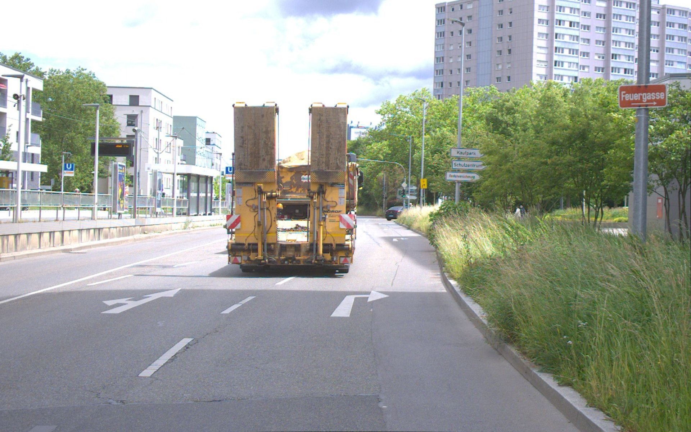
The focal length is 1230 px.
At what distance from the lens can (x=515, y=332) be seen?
12190mm

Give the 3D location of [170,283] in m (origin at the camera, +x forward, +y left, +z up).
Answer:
(22.78, 3.18, -1.32)

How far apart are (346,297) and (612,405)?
11455mm

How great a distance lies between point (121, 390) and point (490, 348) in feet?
15.0

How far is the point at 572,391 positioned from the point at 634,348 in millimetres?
827

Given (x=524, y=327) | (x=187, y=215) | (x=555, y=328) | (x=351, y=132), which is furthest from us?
(x=187, y=215)

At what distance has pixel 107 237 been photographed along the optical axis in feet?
139

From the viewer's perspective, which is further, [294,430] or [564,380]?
[564,380]

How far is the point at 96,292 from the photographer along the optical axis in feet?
66.4

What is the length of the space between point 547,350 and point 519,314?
5.21 ft

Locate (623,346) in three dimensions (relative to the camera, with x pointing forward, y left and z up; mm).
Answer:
(9185, -2088, -997)

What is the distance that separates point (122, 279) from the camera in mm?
23717

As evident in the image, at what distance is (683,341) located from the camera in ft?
27.5

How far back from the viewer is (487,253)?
846 inches

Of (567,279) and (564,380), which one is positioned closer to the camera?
(564,380)

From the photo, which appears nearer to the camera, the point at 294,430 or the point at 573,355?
the point at 294,430

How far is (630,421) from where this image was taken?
24.3 feet

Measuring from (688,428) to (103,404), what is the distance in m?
4.46

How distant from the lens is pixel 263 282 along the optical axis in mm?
23194

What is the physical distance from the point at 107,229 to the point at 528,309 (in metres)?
31.7

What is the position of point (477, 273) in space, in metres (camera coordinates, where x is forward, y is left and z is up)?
(19.09, -2.08, -0.95)

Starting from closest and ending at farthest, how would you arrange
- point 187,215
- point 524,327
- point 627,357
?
1. point 627,357
2. point 524,327
3. point 187,215

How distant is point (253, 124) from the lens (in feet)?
79.2
